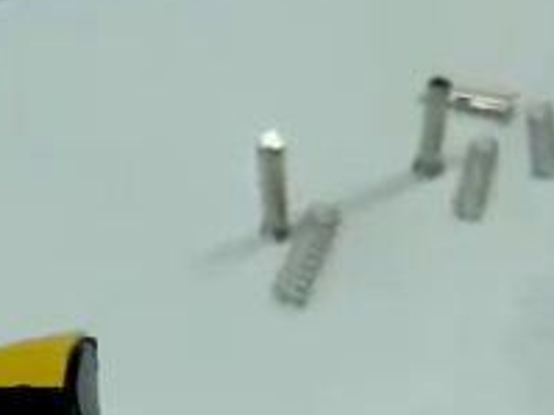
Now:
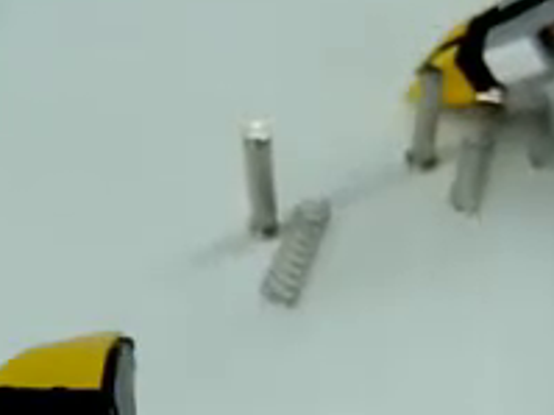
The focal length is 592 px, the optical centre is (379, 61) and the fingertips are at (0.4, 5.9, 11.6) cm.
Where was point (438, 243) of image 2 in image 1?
[444, 249]
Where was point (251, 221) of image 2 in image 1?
[263, 224]
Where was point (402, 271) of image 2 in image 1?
[407, 275]
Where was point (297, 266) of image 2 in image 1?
[307, 268]
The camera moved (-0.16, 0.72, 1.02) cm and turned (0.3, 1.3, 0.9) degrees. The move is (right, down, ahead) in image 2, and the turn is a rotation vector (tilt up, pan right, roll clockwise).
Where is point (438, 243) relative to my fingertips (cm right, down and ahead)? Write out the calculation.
Match in image 1: (444, 249)
Lens distortion: small
With the camera's turn undone = (444, 249) rotated by (-0.3, -1.3, -0.9) degrees = (433, 251)
Parallax in y = 251 − 243 = 8 px, too small to triangulate
Depth ≈ 26.2 cm
Right of the camera ≈ 2.7 cm
Down from the camera ≈ 8.4 cm
Offset = (right, down, depth) − fingertips = (2.7, 8.4, 26.2) − (0.4, 5.9, 11.6) = (2.3, 2.5, 14.6) cm
Is that point where the fingertips would close? no
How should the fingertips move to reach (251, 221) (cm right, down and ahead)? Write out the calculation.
Match in image 1: (263, 224)
Lens distortion: small
With the camera's turn undone = (263, 224) rotated by (-0.3, -1.3, -0.9) degrees = (251, 230)
Parallax in y = 230 − 221 = 9 px, too small to triangulate
Depth ≈ 25.6 cm
Right of the camera ≈ -5.8 cm
Down from the camera ≈ 7.2 cm
Offset = (right, down, depth) − fingertips = (-5.8, 7.2, 25.6) − (0.4, 5.9, 11.6) = (-6.2, 1.3, 14.0) cm
Is that point where the fingertips would close? no
